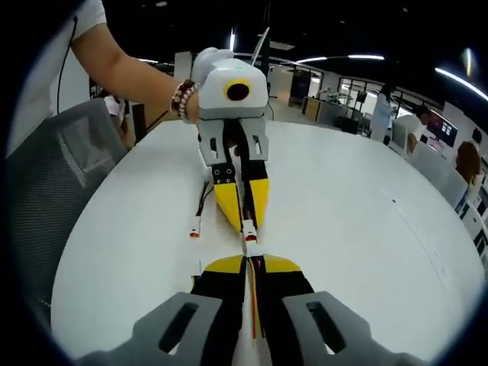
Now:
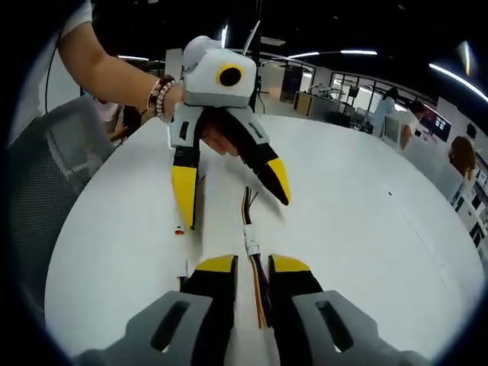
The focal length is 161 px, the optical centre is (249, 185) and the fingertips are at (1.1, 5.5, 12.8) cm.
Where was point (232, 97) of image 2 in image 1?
[242, 109]
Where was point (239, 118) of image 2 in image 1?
[246, 131]
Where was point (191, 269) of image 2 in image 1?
[202, 270]
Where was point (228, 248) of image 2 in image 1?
[239, 249]
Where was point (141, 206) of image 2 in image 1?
[156, 208]
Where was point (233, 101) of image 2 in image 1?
[245, 111]
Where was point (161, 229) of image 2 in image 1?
[175, 230]
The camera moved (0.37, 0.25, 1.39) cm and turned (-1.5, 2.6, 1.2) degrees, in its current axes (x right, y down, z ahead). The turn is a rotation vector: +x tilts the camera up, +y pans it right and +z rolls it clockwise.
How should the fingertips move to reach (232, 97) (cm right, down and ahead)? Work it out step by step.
In image 1: (242, 109)
Lens distortion: too large to triangulate
Depth by eye ≈ 15.8 cm
Right of the camera ≈ -2.0 cm
Down from the camera ≈ -9.6 cm
From the fingertips = (right, down, depth) − fingertips = (-2.0, -9.6, 15.8) − (1.1, 5.5, 12.8) = (-3.1, -15.1, 3.0) cm
Between the fingers? no
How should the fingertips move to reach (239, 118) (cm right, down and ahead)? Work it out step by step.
In image 1: (246, 131)
Lens distortion: small
With the camera's turn undone = (246, 131) rotated by (1.5, -2.6, -1.2) degrees = (237, 126)
Disparity in y = 126 − 118 = 8 px, too small to triangulate
Depth by eye ≈ 17.3 cm
Right of the camera ≈ -1.2 cm
Down from the camera ≈ -7.6 cm
From the fingertips = (right, down, depth) − fingertips = (-1.2, -7.6, 17.3) − (1.1, 5.5, 12.8) = (-2.3, -13.1, 4.5) cm
Between the fingers? no
